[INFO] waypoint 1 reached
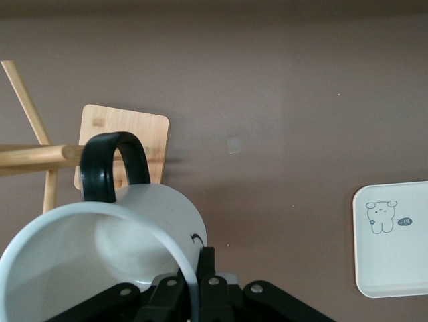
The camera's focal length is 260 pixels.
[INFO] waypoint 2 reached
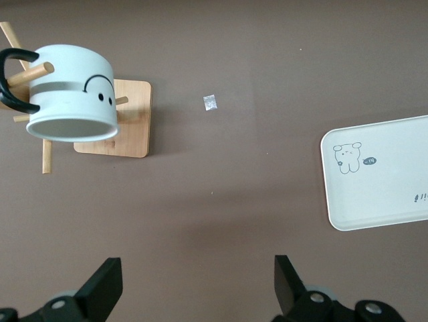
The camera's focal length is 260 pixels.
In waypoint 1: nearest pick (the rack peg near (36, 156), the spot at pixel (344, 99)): the rack peg near (36, 156)
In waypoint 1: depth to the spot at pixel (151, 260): 20.7 centimeters
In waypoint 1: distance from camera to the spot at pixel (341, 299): 50.5 centimeters
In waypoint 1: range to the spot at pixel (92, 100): 48.2 centimeters
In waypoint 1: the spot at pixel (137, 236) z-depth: 20.3 centimeters
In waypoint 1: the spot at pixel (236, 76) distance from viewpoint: 48.0 centimeters
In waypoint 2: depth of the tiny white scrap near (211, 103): 54.8 centimeters
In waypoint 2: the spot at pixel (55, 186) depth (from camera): 57.3 centimeters
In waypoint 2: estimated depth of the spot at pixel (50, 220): 57.9 centimeters
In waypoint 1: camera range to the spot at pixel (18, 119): 48.4 centimeters
